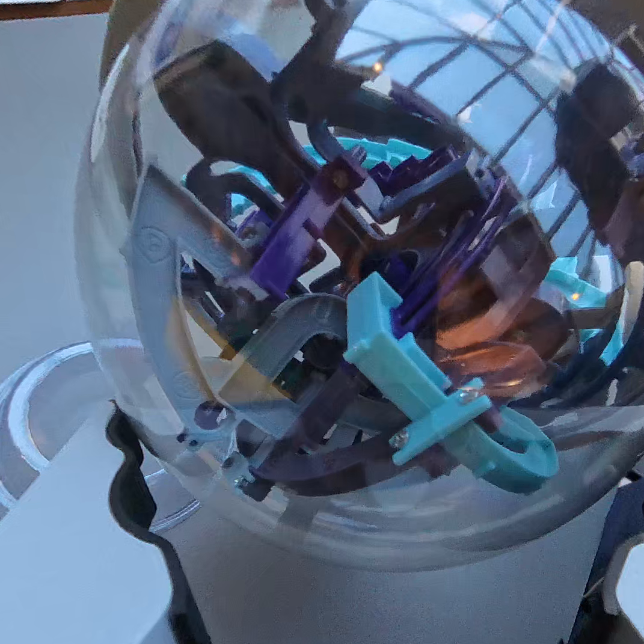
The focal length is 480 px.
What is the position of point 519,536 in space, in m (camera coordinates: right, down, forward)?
(0.047, 0.051, 0.101)

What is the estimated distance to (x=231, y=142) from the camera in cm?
9.9

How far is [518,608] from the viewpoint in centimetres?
24.2

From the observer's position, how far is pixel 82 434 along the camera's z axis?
0.368ft

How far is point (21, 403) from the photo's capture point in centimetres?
25.2

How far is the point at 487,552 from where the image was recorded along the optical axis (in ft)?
0.342

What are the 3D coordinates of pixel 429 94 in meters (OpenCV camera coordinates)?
(0.020, -0.038, 0.090)

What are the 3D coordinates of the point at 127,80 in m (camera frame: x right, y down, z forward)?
(-0.032, -0.041, 0.104)

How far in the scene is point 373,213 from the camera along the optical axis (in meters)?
0.095

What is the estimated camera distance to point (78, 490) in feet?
0.310

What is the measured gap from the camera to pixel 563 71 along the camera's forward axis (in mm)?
85

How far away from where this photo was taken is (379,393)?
9.7 cm
